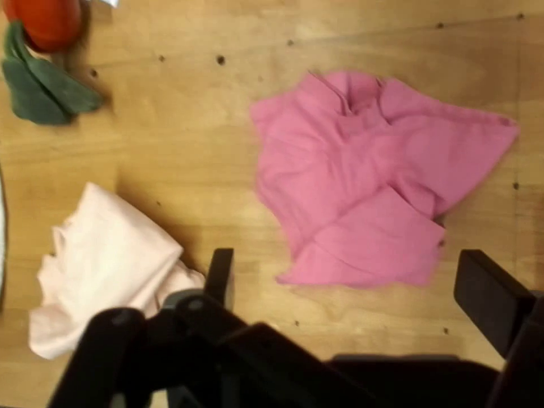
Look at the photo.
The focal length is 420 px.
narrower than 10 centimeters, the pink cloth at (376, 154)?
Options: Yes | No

No

